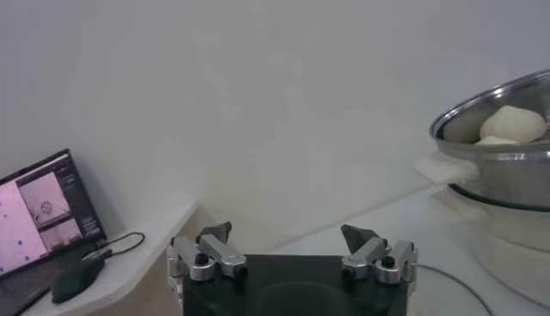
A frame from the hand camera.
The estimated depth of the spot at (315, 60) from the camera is 63.8 centimetres.
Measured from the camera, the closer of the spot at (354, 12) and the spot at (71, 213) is the spot at (354, 12).
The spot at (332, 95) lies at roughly 65.4 centimetres from the camera.
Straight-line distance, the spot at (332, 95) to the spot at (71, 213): 72.6 centimetres.
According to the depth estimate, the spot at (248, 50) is 64.5 centimetres from the camera.
